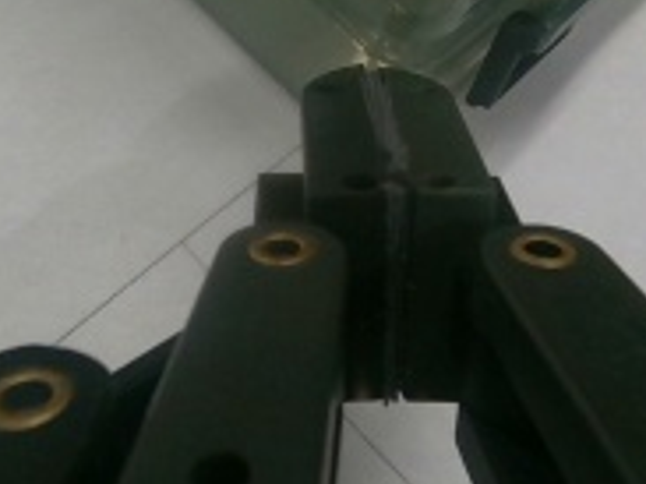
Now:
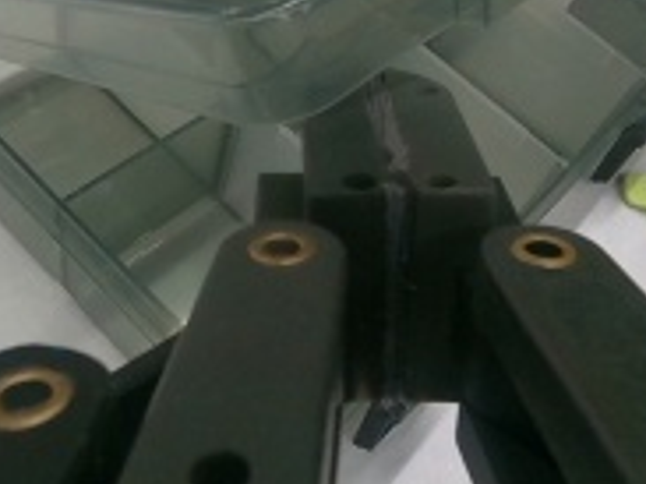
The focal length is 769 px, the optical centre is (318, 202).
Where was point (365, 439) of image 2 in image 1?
[482, 95]
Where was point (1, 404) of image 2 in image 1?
on the gripper
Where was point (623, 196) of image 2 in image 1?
out of view
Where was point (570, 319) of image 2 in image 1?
on the gripper
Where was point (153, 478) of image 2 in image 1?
on the gripper
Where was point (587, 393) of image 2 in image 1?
on the gripper
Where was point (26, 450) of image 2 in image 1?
on the gripper
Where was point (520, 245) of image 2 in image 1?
on the gripper
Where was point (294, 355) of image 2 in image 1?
on the gripper
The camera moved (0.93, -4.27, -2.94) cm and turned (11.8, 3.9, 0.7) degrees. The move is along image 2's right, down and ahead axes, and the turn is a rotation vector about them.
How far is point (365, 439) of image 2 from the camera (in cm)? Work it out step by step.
In image 1: (482, 95)
Lens distortion: small
Corrected for the turn = (482, 95) rotated by (-11.8, -3.9, -0.7) degrees = (426, 253)
Shift in y = 253 - 439 = -186 px
Pixels from centre = 253 - 202 = 51 px
Depth = (focal length * move down - pixels from centre * move ahead) / shift = (769 * (-4.27) - 51 * (-2.94)) / (-186) = (-3283.63 - (-149.94)) / (-186) = -3133.69 / (-186) = 16.8 cm
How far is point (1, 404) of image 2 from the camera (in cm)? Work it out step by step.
In image 1: it moves with the camera, so can't triangulate
Depth by eye ≈ 6.3 cm
